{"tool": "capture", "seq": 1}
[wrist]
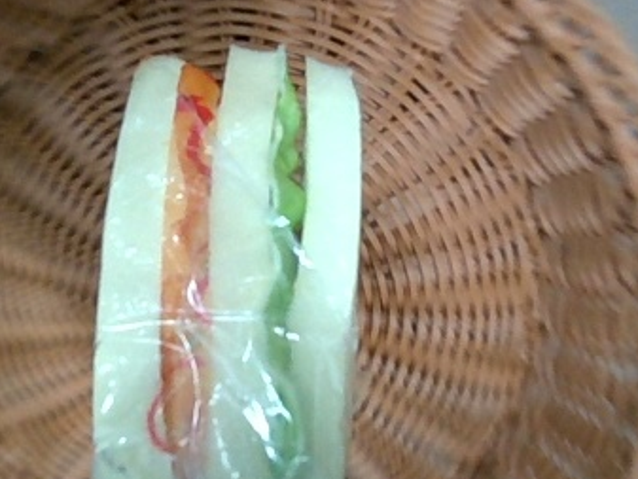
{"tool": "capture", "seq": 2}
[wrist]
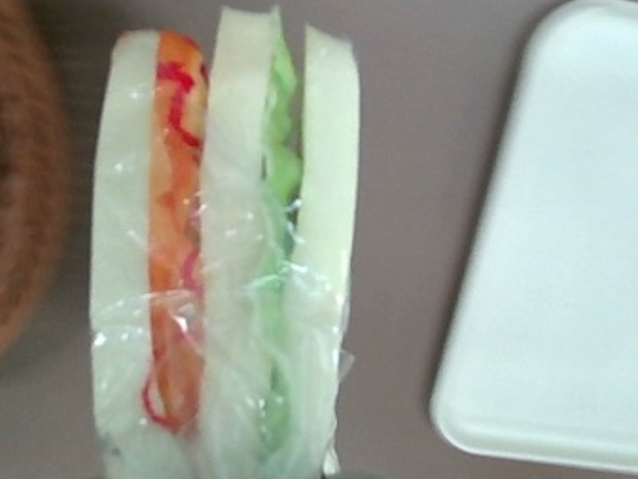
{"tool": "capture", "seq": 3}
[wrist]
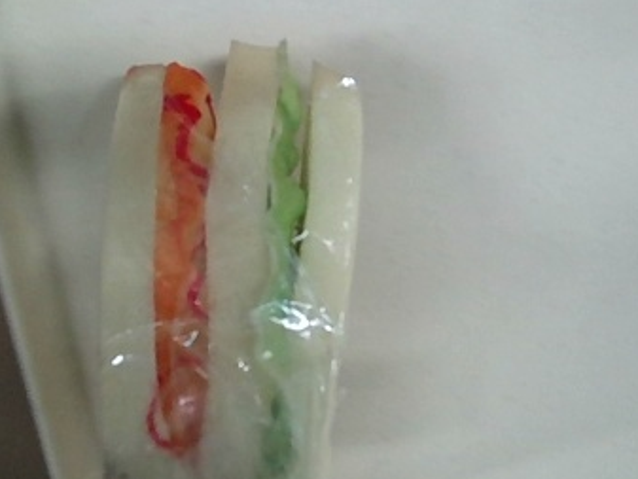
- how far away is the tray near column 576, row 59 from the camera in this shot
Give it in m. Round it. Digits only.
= 0.19
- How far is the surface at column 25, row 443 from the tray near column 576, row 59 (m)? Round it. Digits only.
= 0.19
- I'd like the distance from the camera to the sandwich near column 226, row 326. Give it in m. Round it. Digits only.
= 0.12
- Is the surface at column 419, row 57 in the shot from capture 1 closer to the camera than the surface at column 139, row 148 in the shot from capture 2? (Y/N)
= N
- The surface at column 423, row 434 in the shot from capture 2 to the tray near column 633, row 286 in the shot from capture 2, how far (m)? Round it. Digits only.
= 0.14
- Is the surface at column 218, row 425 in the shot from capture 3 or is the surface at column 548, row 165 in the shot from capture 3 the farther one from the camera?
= surface at column 548, row 165 in the shot from capture 3
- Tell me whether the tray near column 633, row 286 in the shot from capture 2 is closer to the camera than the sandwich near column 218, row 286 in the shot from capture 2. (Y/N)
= N
